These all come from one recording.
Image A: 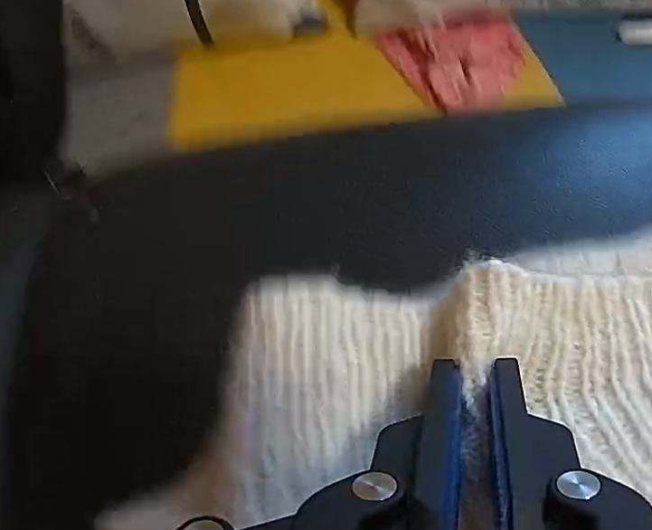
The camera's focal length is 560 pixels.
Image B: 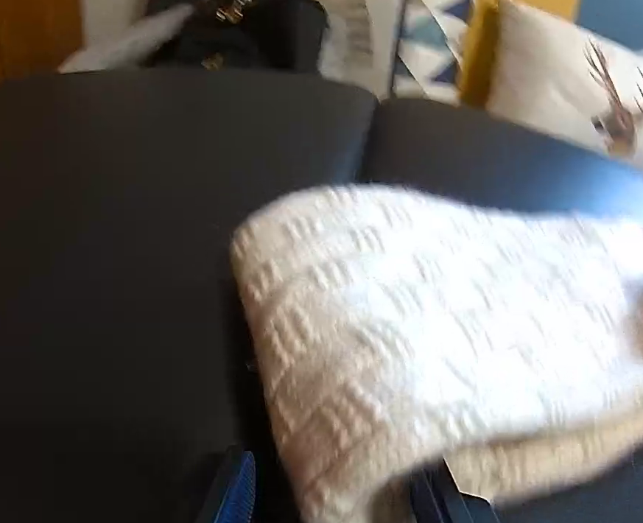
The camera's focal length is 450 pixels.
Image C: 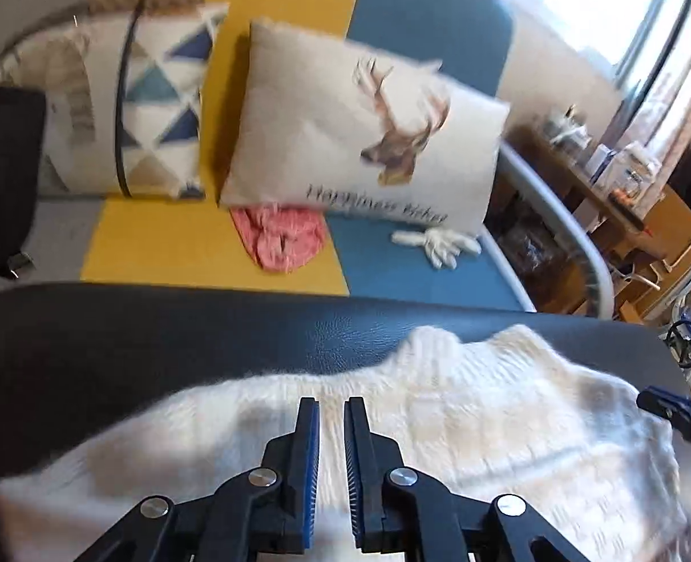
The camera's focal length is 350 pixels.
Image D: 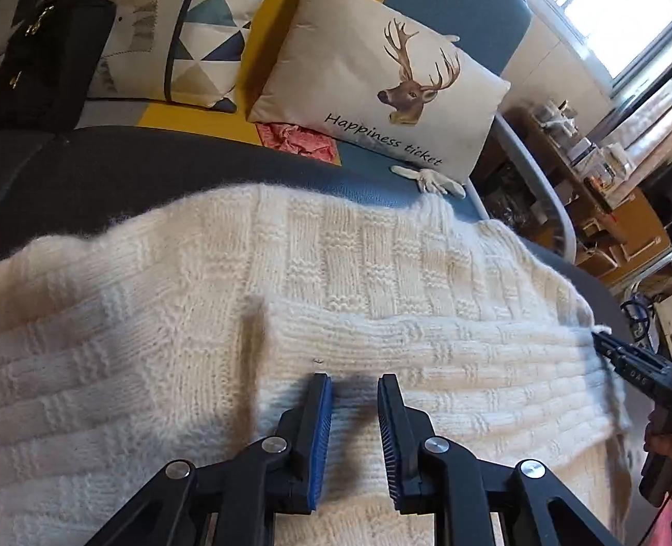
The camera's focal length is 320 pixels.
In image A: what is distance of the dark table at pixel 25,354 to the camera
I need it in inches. 6.4in
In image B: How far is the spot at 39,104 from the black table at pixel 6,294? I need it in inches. 11.4in
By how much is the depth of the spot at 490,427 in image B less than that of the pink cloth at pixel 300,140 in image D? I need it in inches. 16.3in
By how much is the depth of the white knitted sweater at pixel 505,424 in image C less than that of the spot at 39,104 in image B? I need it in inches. 8.0in
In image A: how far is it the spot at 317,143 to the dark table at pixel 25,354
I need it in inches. 5.0in
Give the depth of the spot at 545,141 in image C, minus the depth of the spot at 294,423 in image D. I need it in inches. 34.8in
